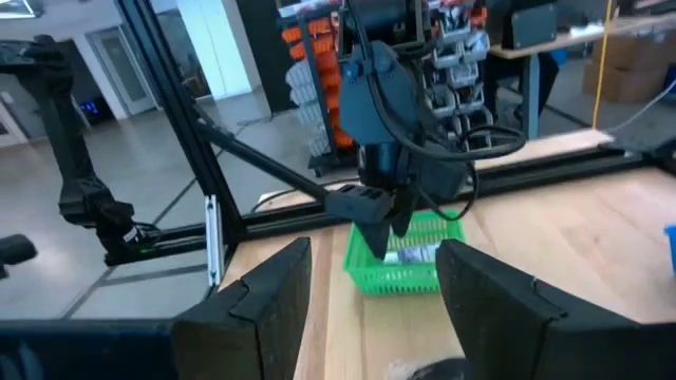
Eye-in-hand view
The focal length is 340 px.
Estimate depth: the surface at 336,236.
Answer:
~59 centimetres
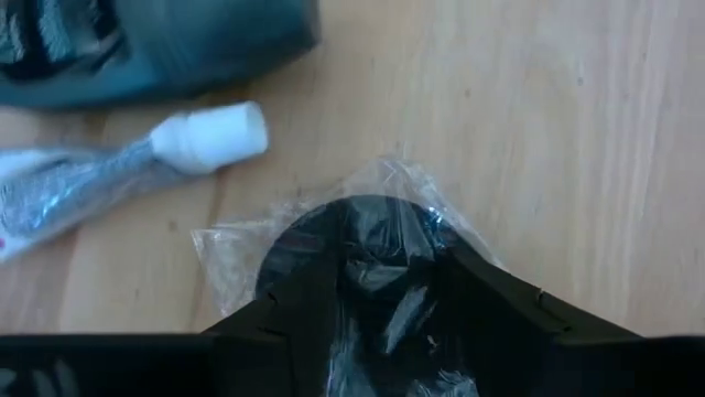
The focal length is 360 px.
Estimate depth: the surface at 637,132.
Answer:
~11 centimetres
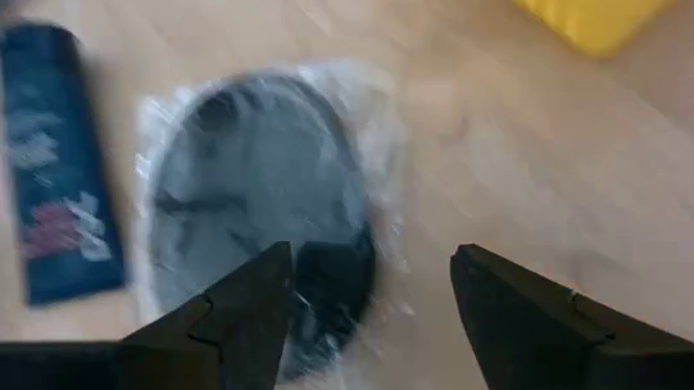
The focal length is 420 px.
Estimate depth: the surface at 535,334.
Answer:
~7 centimetres
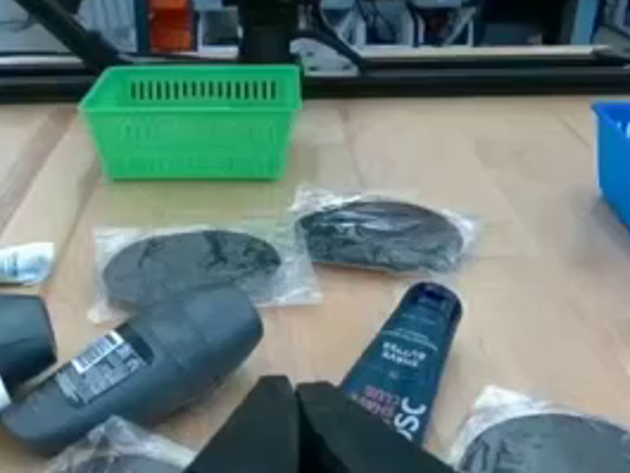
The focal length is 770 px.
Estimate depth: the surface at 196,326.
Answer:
~32 centimetres
